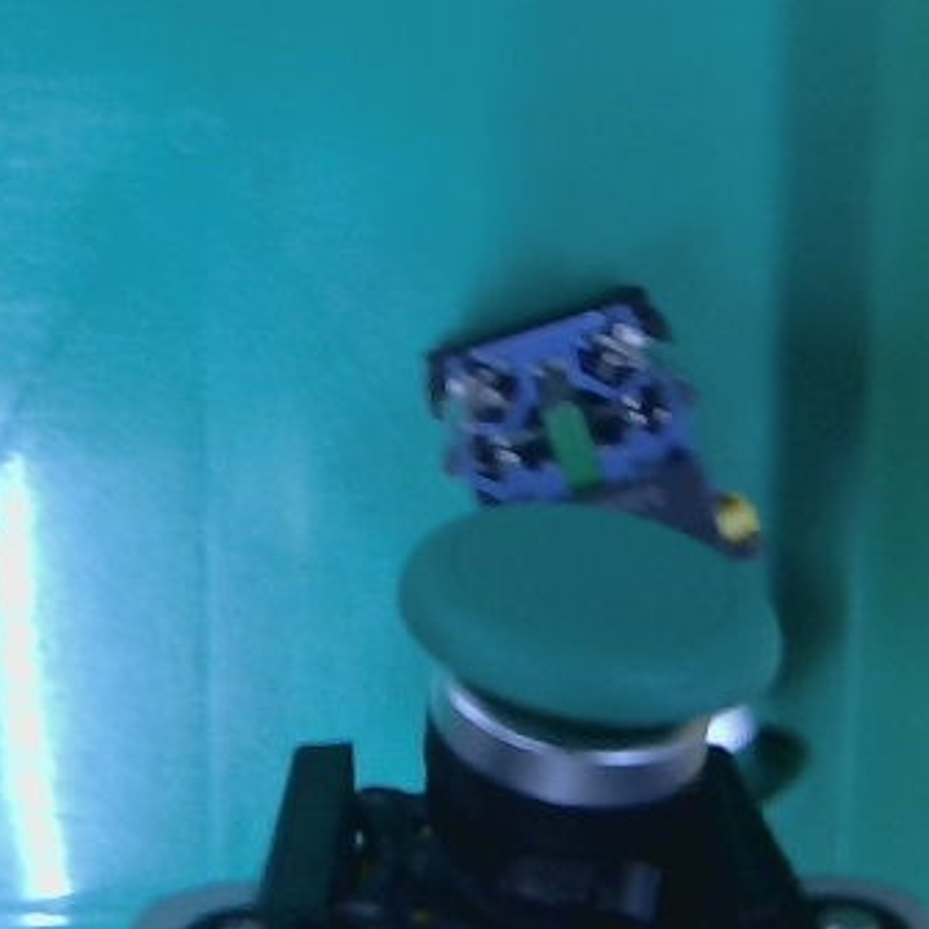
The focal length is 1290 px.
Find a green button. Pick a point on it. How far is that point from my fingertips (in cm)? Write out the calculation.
Where the fingertips would meet: pixel (506, 819), depth: about 16.0 cm
Green button: pixel (576, 612), depth: about 13.8 cm
Forward = object depth - fingertip depth = 13.8 - 16.0 = -2.2 cm
Right of the fingertips: about 0.6 cm
Down from the fingertips: about -3.0 cm
Straight-line distance = sqrt(forward^2 + right^2 + down^2) = sqrt((-2.2)^2 + 0.6^2 + (-3.0)^2) = 3.8 cm
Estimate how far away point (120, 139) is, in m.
0.20
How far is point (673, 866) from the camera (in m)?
0.13
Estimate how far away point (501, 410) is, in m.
0.18
